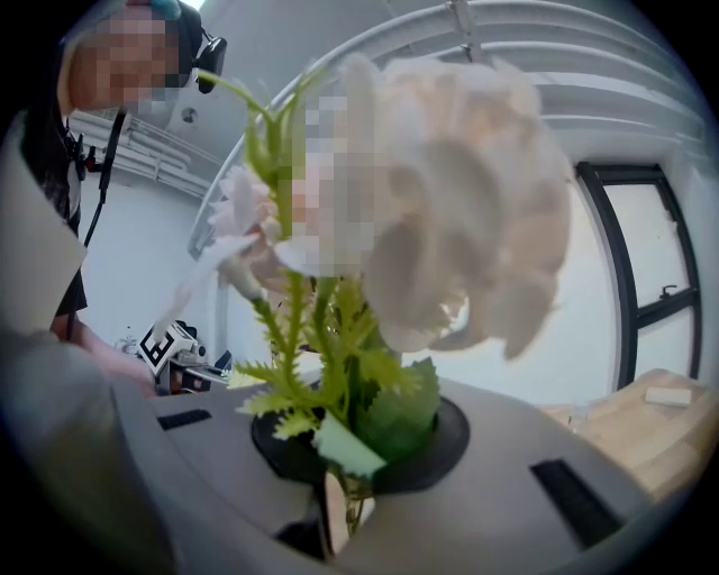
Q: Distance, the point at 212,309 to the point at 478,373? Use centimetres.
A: 248.7 cm
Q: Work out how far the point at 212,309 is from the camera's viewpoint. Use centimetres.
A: 158.7 cm
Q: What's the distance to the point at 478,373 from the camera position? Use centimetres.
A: 70.4 cm
